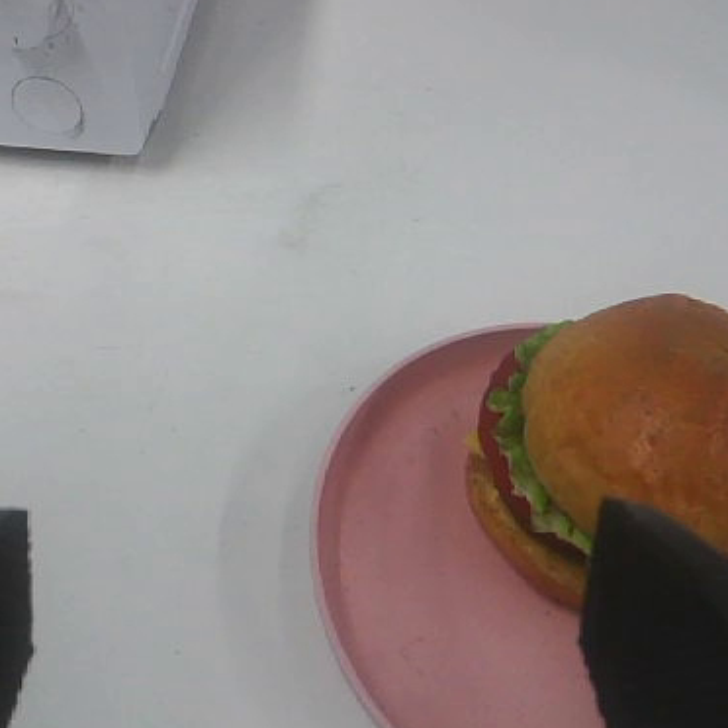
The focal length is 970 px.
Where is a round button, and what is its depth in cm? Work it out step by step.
Location: (45, 104)
Edge pixels: (13, 98), (82, 111)
Apparent size = sqrt((82 - 13)**2 + (111 - 98)**2) = 70 px
Physical size ~ 3.5 cm
Depth = focal length * physical size / apparent size = 970 * 3.5 / 70 = 48.5 cm
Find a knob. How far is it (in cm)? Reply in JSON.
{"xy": [20, 6], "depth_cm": 44.0}
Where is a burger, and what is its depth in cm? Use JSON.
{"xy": [658, 400], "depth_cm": 30.6}
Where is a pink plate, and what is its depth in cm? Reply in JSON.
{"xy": [455, 652], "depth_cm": 35.7}
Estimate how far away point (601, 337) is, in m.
0.329
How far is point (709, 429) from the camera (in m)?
0.300
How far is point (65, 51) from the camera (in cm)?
47.5
